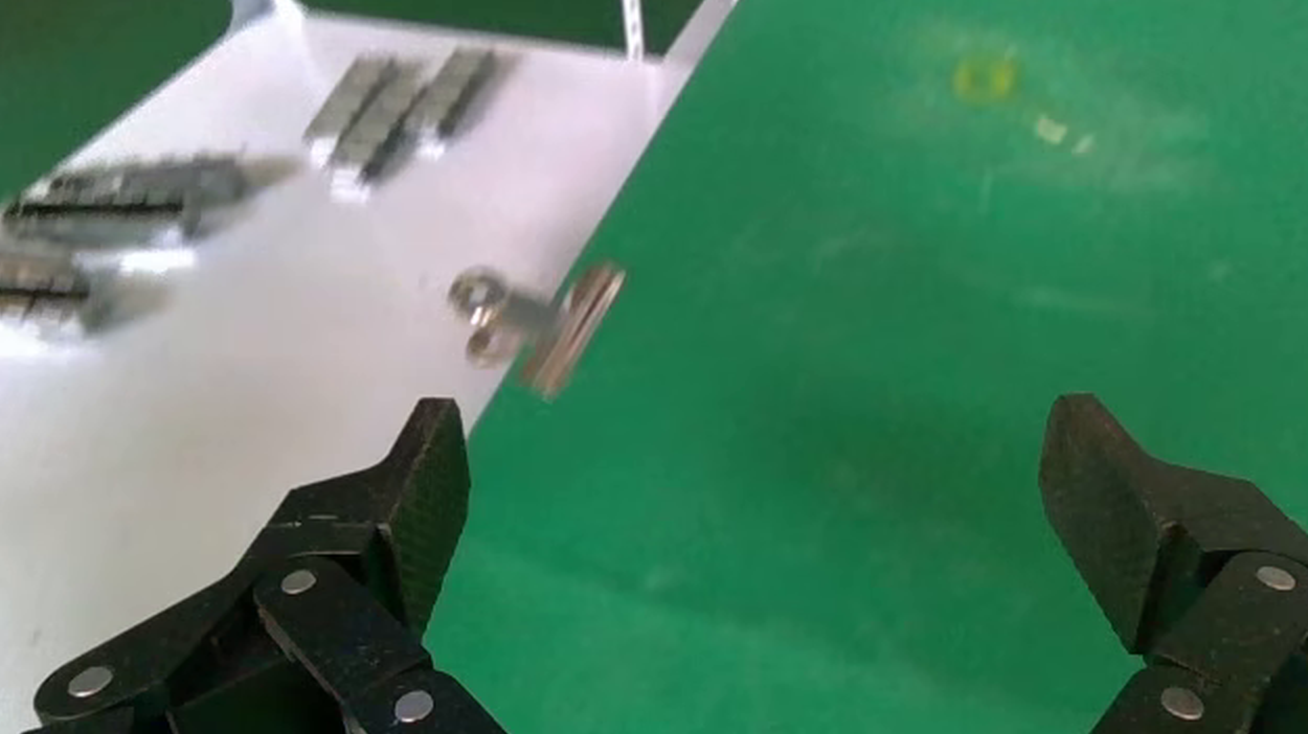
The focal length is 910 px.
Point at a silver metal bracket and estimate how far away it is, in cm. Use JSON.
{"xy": [517, 316], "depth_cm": 36.0}
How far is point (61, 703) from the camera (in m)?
0.089
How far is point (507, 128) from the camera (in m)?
0.662
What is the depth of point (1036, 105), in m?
0.488
